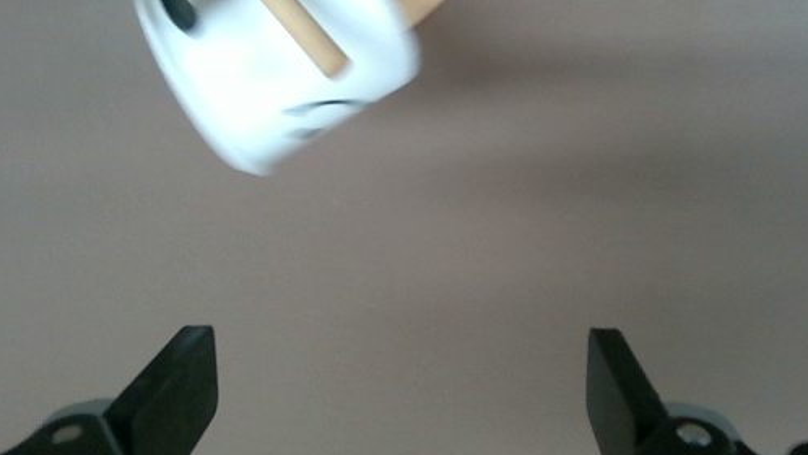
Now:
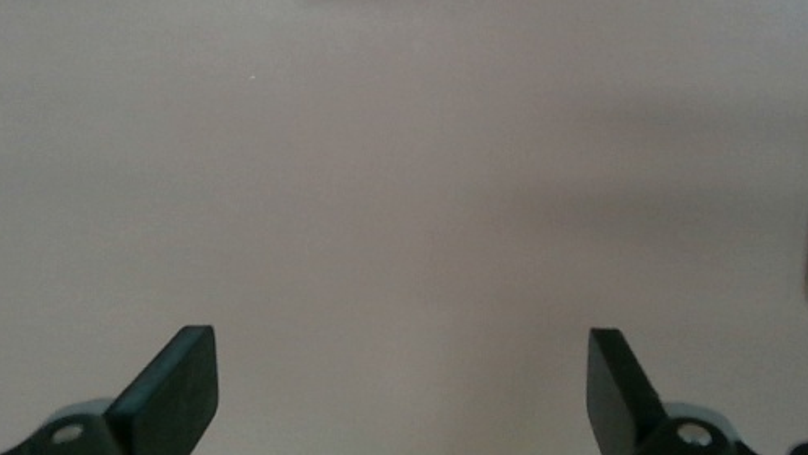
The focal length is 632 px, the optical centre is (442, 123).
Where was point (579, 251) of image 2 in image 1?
[703, 360]
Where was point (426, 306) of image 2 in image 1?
[540, 431]
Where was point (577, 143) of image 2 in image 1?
[698, 247]
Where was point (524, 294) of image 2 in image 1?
hidden
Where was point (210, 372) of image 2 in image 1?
on the gripper
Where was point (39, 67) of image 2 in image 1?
[89, 203]
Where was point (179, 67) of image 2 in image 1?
[252, 194]
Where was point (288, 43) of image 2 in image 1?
[375, 160]
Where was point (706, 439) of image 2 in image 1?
on the gripper
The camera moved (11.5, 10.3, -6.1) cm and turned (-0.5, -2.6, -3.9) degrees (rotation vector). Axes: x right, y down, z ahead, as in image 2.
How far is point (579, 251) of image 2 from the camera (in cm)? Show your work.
In image 1: (703, 360)
Lens distortion: small
With the camera's turn undone = (703, 360) rotated by (0.5, 2.6, 3.9) degrees = (719, 377)
Disparity in x = 719 − 579 = 140 px
Pixels from centre = 719 − 442 = 277 px
Depth = (focal length × move right − pixels from centre × move ahead) / disparity = (632 × 11.5 − 277 × (-6.1)) / 140 = (7268 − (-1689.7)) / 140 = 8957.7 / 140 = 64.0 cm
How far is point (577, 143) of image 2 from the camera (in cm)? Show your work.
In image 1: (698, 247)
Lens distortion: small
With the camera's turn undone = (698, 247) rotated by (0.5, 2.6, 3.9) degrees = (722, 262)
Disparity in x = 722 − 577 = 145 px
Pixels from centre = 722 − 442 = 280 px
Depth = (focal length × move right − pixels from centre × move ahead) / disparity = (632 × 11.5 − 280 × (-6.1)) / 145 = (7268 − (-1708)) / 145 = 8976 / 145 = 61.9 cm
